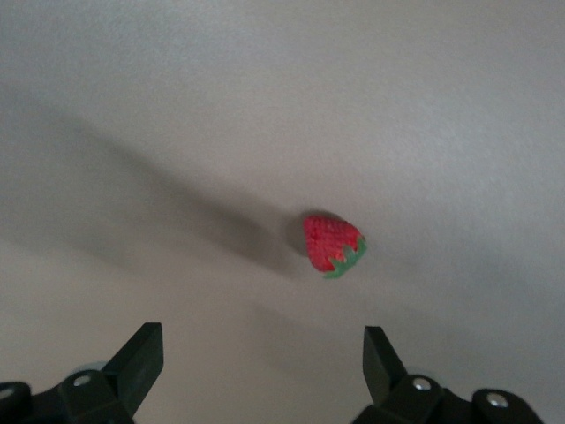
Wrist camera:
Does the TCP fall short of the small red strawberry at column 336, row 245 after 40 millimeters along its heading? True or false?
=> False
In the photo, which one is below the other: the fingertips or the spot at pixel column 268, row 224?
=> The fingertips
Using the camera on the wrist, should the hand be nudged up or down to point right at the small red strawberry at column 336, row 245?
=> up
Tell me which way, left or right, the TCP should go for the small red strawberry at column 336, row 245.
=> right
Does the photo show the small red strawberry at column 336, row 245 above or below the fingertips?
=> Above
